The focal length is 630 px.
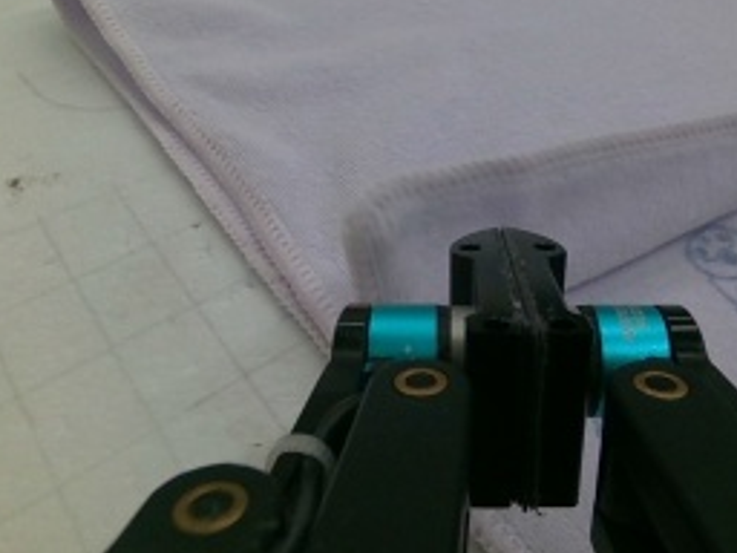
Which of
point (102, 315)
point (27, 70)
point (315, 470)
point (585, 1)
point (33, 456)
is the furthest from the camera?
point (585, 1)

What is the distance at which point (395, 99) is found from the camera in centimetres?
20.7

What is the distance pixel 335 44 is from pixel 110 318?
13.0cm

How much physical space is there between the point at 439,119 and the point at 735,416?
6.03 inches

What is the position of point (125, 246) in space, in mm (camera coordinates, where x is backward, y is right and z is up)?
(-166, -61, 8)

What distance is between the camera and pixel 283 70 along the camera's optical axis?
0.216 metres

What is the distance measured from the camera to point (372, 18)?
240mm

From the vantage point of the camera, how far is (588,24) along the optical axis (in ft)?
0.791

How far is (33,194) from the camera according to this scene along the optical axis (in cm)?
17.8

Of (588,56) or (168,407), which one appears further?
(588,56)

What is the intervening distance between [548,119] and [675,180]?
0.054 m

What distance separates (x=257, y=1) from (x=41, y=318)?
0.154 metres

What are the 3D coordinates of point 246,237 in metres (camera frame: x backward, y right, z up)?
(-0.168, -0.031, 0.010)

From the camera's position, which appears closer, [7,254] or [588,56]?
[7,254]

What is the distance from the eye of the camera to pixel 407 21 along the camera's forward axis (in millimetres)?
239

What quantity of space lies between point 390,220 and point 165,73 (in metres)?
0.126

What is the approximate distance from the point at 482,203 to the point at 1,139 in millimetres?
144

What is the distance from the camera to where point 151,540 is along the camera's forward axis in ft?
0.180

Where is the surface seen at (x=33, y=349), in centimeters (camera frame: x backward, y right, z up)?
(-14.6, -7.3, -1.6)

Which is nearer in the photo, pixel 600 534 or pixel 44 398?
pixel 600 534

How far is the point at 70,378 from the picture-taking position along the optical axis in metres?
0.141

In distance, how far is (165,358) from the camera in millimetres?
144

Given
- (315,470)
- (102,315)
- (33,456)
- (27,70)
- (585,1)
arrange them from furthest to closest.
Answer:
1. (585,1)
2. (27,70)
3. (102,315)
4. (33,456)
5. (315,470)
